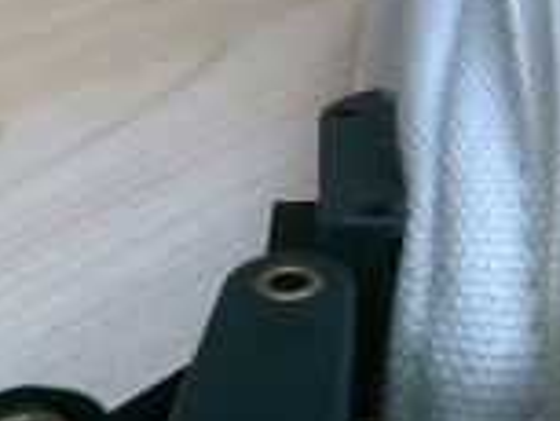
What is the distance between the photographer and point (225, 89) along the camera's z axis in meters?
0.21

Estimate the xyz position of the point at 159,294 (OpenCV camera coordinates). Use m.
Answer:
(-0.026, 0.018, 0.177)

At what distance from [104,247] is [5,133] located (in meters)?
0.04

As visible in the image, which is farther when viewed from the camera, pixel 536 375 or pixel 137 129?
pixel 137 129

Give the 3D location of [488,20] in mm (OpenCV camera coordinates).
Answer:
(26, -24, 98)

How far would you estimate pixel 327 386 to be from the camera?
65 mm

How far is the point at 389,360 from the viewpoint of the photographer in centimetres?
8.6

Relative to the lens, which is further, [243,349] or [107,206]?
[107,206]

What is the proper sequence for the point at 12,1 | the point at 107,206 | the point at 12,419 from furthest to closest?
1. the point at 12,1
2. the point at 107,206
3. the point at 12,419

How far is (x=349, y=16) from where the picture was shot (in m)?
0.24

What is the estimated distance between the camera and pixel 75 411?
0.217 feet

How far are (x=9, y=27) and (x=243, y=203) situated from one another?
79 mm

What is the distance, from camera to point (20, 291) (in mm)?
173

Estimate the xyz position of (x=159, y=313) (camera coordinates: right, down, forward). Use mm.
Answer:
(-25, 22, 175)

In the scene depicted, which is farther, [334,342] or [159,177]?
[159,177]

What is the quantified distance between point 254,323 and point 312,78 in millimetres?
154

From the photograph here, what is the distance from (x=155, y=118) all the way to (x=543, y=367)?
14.3 cm

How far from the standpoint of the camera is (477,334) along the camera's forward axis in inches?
3.17

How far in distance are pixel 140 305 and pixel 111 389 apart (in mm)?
19

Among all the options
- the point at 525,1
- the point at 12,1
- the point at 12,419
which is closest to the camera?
the point at 12,419

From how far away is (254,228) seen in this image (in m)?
0.19

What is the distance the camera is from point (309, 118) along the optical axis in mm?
212
